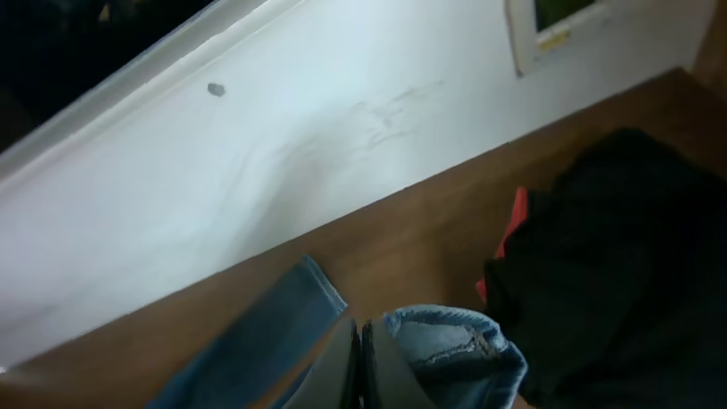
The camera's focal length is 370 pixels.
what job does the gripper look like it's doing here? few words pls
Handling clothes or fabric
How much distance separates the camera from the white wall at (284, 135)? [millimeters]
roughly 508 millimeters
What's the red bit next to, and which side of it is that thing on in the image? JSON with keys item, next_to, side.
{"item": "red bit", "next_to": "black cloth", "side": "right"}
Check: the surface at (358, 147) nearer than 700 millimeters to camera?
yes
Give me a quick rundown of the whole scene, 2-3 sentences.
Dark gripper fingers reach in from the bottom edge, over or close to some blue fabric that looks like denim. There's a brown surface with more blue fabric on the left and a black cloth pile with a bit of red on the right. A white wall with a few marks runs behind it, and the picture is tilted and a bit blurry.
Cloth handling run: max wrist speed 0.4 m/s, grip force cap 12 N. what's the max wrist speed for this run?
The max wrist speed is 0.4 m/s.
